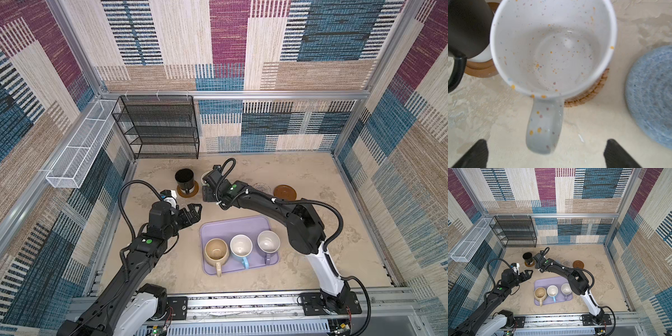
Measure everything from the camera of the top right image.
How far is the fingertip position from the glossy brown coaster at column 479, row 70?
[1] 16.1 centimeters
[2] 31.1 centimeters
1
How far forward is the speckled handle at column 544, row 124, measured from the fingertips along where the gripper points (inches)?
0.5 inches
